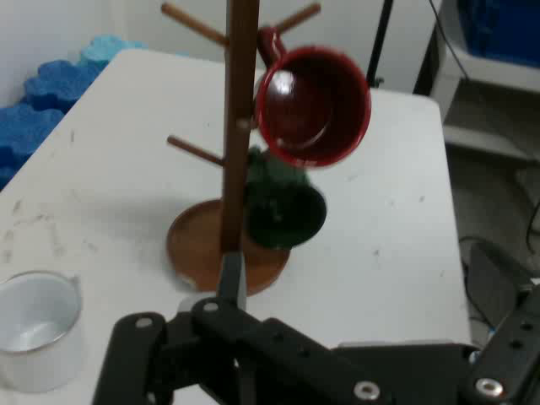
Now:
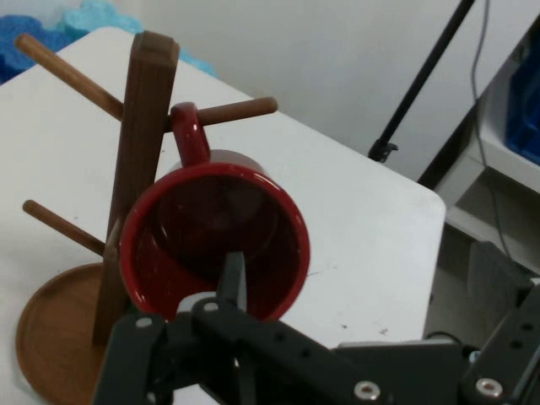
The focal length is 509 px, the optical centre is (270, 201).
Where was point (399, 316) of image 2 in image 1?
[429, 185]
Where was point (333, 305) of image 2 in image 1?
[378, 190]
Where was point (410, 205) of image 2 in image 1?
[410, 110]
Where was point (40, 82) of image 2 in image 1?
[96, 101]
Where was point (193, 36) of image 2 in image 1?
[182, 45]
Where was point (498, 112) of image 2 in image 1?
[456, 30]
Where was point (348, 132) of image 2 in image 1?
hidden
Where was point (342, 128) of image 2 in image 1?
hidden
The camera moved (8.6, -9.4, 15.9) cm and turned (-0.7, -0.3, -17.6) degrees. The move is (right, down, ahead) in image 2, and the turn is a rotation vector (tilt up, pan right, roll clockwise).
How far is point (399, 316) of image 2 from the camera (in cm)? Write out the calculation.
Same point in image 1: (429, 185)
Lens distortion: small
Corrected for the turn = (429, 185) rotated by (0.7, 0.3, 17.6) degrees = (430, 228)
Parallax in y = 228 - 316 = -88 px
Pixels from centre = 228 - 201 = 27 px
Depth = (focal length * move down - pixels from centre * move ahead) / parallax = (509 * (-9.4) - 27 * 15.9) / (-88) = (-4784.6 - 429.3) / (-88) = -5213.9 / (-88) = 59.2 cm
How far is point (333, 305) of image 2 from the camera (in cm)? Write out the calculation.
Same point in image 1: (378, 190)
Lens distortion: small
Corrected for the turn = (378, 190) rotated by (0.7, 0.3, 17.6) degrees = (380, 217)
Parallax in y = 217 - 305 = -88 px
Pixels from centre = 217 - 201 = 16 px
Depth = (focal length * move down - pixels from centre * move ahead) / parallax = (509 * (-9.4) - 16 * 15.9) / (-88) = (-4784.6 - 254.4) / (-88) = -5039 / (-88) = 57.3 cm
